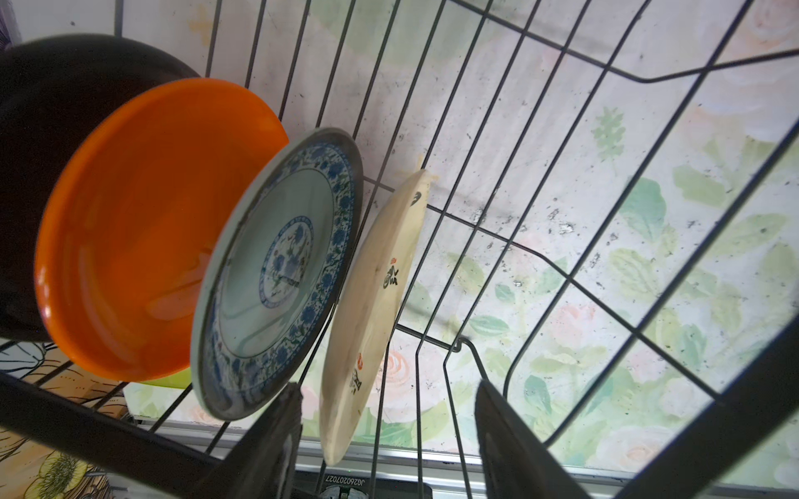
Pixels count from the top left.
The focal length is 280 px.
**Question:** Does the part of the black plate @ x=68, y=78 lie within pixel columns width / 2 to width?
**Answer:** no

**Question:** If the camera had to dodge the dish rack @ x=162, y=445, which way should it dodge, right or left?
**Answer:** right

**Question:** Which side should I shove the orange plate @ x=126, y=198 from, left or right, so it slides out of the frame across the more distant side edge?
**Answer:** left

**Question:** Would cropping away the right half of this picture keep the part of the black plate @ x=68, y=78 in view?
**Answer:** yes

